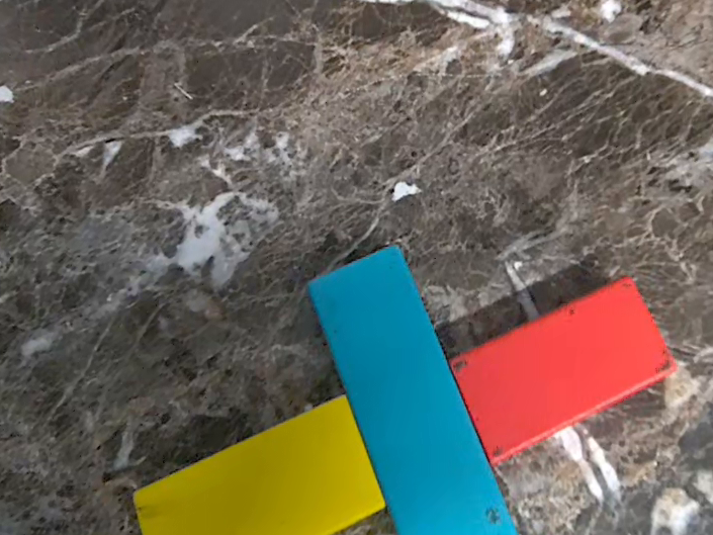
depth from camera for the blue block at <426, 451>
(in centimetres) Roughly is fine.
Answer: I'd estimate 18 cm.
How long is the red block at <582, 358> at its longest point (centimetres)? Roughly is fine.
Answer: That's around 6 cm.
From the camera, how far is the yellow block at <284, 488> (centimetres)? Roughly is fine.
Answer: That's 18 cm.
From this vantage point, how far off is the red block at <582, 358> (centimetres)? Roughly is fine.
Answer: Its depth is about 19 cm.
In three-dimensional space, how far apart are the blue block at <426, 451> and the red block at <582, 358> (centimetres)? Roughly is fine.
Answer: Straight line: 5 cm.
